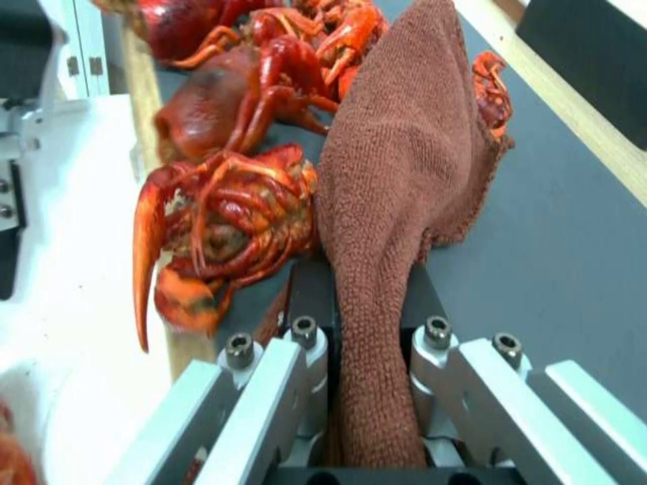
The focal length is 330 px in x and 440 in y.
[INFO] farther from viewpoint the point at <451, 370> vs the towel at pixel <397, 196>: towel at pixel <397, 196>
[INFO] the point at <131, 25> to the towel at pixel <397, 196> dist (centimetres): 15
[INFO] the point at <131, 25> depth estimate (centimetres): 16
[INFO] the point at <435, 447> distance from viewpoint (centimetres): 9
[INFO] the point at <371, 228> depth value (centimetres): 11
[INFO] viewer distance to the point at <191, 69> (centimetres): 17
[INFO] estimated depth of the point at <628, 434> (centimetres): 6
